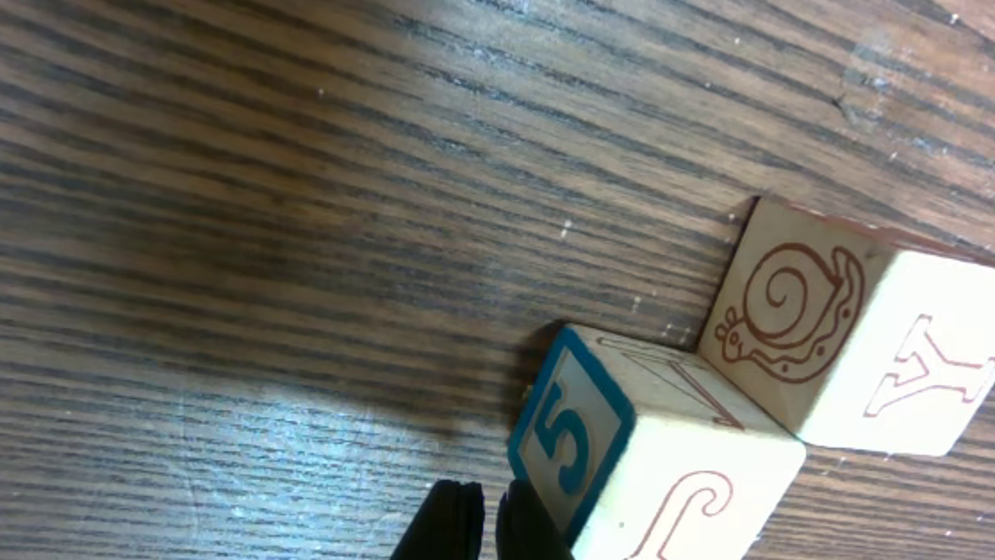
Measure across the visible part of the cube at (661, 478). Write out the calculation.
Actual span ~ 4.2 cm
Opposite edges: (529, 394), (755, 538)
Apparent span = sqrt((755 - 529)**2 + (538 - 394)**2) = 268 px
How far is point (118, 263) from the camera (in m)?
0.083
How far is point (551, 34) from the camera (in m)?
0.083
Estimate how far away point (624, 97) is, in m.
0.088
